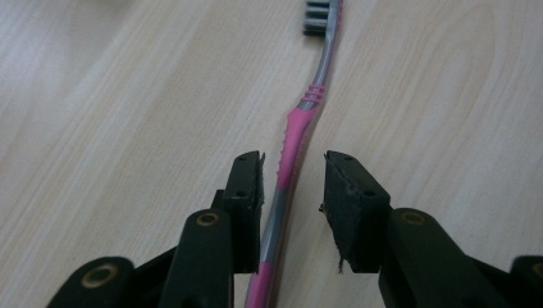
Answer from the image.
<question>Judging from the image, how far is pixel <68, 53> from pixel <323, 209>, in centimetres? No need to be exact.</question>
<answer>About 17 centimetres.</answer>
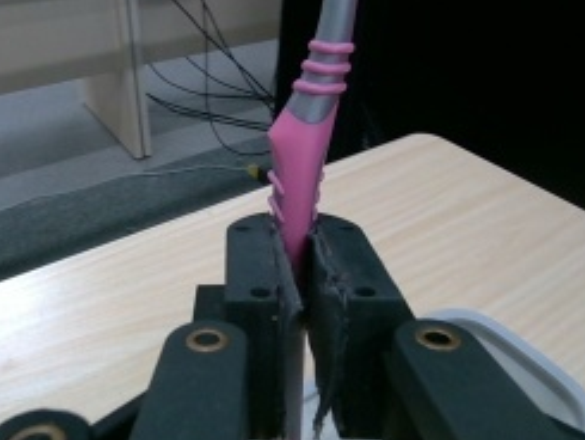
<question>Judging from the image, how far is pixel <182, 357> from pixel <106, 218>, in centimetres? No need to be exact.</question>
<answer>About 154 centimetres.</answer>
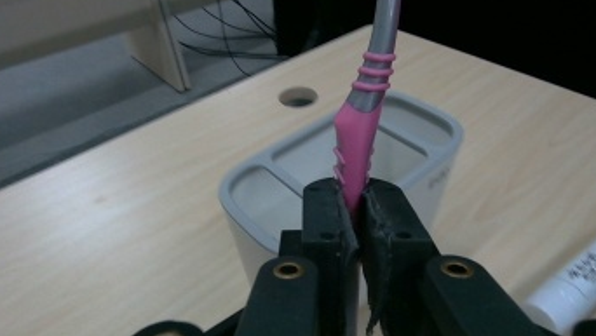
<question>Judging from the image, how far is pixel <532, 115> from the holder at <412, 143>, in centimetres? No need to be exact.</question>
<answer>About 29 centimetres.</answer>
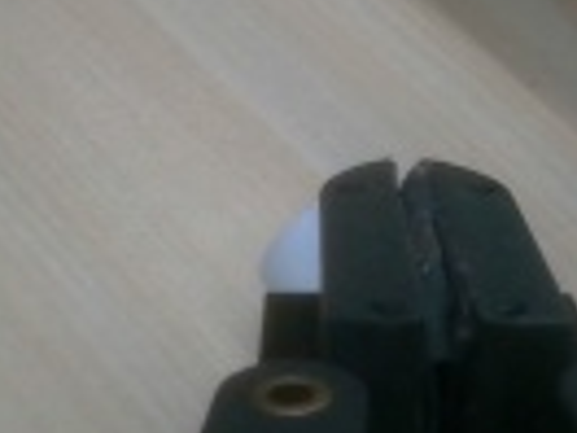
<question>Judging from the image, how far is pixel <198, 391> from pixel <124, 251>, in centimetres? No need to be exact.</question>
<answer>About 3 centimetres.</answer>
